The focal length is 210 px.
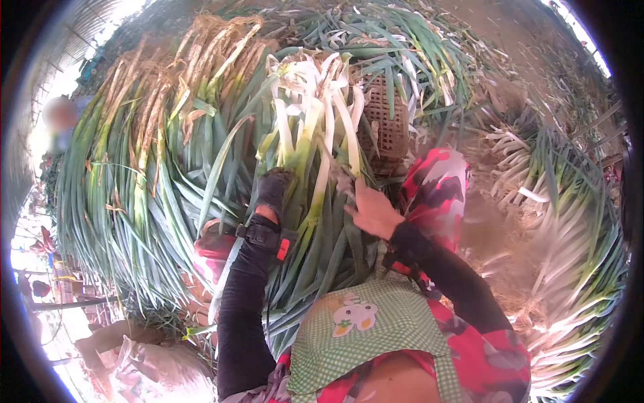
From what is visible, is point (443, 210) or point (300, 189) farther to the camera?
point (300, 189)

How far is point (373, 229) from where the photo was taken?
0.354 metres

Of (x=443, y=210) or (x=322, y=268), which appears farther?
(x=322, y=268)

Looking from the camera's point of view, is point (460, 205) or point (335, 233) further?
point (335, 233)

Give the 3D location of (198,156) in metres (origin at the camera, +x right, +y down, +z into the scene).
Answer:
(-0.343, -0.123, 0.494)

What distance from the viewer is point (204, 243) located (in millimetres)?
461

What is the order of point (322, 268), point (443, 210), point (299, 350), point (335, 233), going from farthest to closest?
point (335, 233) → point (322, 268) → point (443, 210) → point (299, 350)

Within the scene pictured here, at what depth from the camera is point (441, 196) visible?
375 millimetres

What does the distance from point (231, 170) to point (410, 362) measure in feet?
1.868

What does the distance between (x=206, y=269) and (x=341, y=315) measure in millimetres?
357

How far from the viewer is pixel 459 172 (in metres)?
0.352

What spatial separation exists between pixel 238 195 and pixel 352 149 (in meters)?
0.361

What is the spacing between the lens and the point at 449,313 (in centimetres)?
24.7

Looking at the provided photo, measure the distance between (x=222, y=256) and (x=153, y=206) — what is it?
324mm

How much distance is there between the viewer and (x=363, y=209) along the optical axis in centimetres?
37.5

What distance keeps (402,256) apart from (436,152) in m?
0.236

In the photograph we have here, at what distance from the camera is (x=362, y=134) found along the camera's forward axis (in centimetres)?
62.6

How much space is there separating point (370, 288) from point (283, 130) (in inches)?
17.20

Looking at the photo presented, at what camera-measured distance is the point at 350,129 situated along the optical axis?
1.725ft

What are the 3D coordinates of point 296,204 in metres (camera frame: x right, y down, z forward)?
(-0.056, 0.008, 0.471)

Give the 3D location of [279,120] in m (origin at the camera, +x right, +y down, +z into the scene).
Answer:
(-0.115, -0.221, 0.533)

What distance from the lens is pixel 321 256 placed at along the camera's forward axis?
0.433m

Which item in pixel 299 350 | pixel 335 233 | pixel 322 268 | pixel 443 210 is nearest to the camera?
pixel 299 350
